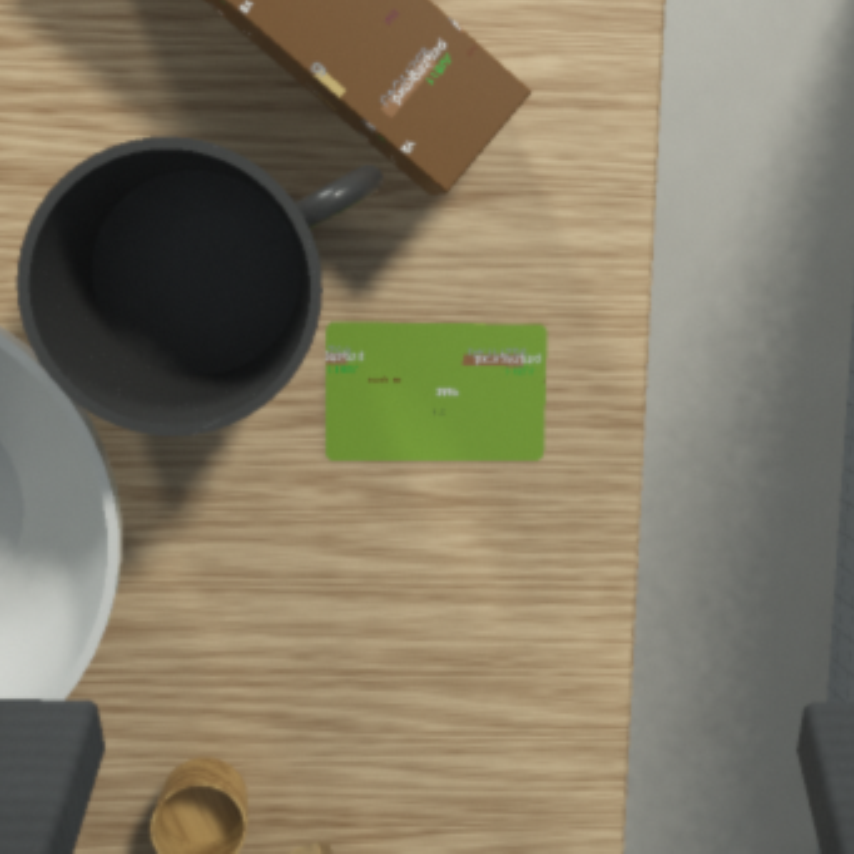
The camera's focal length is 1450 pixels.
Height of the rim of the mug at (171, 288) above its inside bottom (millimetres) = 103
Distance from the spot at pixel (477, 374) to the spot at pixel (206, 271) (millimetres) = 110
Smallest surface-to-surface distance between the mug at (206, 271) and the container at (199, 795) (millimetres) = 147
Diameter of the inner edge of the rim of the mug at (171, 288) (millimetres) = 84
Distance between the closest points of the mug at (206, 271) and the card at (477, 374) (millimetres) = 11
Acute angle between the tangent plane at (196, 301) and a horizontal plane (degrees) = 0
